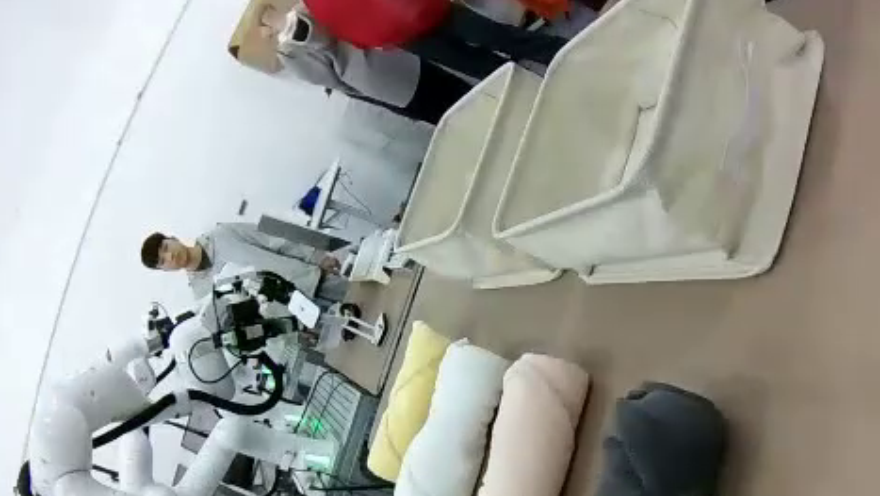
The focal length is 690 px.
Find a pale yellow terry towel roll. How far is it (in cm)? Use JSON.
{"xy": [413, 385], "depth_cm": 94.1}
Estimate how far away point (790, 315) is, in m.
0.439
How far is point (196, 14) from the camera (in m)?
4.081
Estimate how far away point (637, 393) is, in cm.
45.8
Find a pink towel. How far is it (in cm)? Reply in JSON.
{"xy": [530, 455], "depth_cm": 59.7}
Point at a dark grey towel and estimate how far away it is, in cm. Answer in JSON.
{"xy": [664, 449], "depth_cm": 42.2}
